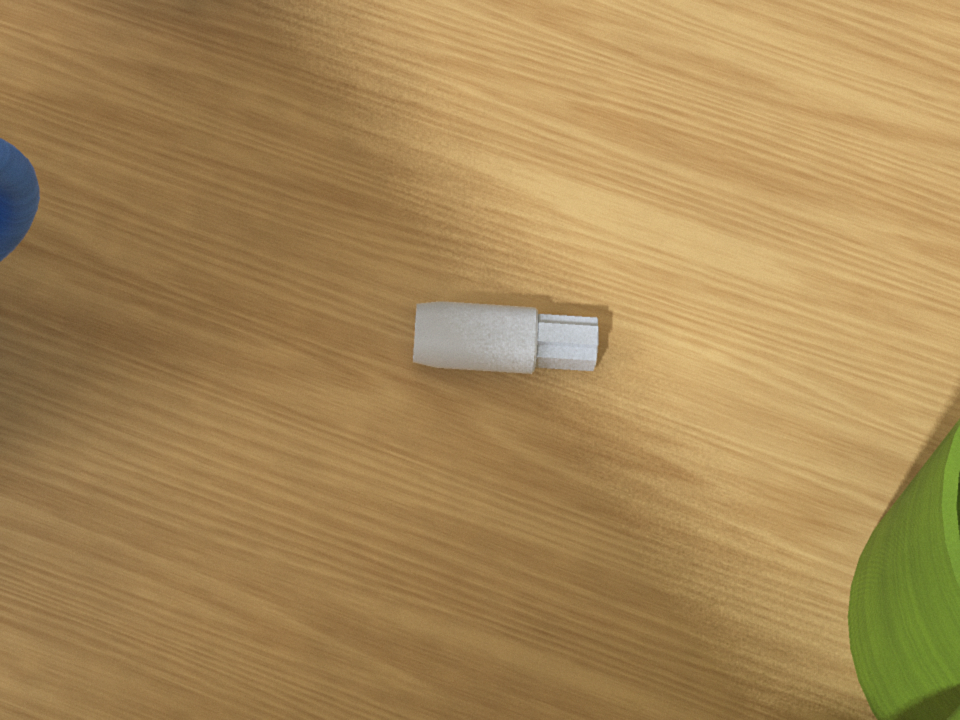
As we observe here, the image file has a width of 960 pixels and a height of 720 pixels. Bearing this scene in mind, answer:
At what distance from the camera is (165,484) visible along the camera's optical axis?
478 millimetres

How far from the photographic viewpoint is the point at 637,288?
0.51 m

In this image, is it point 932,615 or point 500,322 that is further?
point 500,322

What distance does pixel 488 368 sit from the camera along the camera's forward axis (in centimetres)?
48.8

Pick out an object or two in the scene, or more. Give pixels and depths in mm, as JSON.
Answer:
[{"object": "plug", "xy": [502, 338], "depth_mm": 486}]

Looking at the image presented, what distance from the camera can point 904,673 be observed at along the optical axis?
438mm

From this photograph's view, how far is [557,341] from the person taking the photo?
19.17 inches

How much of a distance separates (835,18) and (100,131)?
0.656 feet

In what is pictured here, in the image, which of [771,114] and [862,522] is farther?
[771,114]

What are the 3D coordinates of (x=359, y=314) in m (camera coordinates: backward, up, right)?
(-0.499, 0.011, -0.030)

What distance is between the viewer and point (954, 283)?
1.682 ft

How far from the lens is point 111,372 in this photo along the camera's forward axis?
1.603 ft

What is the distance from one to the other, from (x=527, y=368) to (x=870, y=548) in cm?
9.3

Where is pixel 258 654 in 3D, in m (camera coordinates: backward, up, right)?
(-0.463, -0.069, -0.052)

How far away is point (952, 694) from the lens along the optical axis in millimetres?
420

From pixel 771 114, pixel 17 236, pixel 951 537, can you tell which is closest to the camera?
pixel 951 537

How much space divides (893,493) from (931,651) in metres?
0.08

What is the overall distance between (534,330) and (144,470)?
0.10 m
